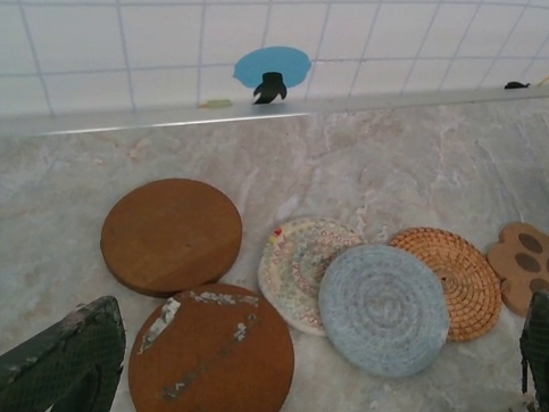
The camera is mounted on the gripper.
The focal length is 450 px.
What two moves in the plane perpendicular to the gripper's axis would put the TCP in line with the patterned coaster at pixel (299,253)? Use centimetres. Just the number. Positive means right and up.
[-1.7, -16.4]
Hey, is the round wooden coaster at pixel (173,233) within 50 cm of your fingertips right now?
yes
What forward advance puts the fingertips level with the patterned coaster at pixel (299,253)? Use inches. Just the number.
9.0
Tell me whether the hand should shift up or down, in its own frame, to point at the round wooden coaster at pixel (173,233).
down
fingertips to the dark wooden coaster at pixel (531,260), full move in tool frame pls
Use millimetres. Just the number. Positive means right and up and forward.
[200, -199, 261]
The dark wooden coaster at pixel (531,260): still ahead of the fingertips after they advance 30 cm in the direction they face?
no
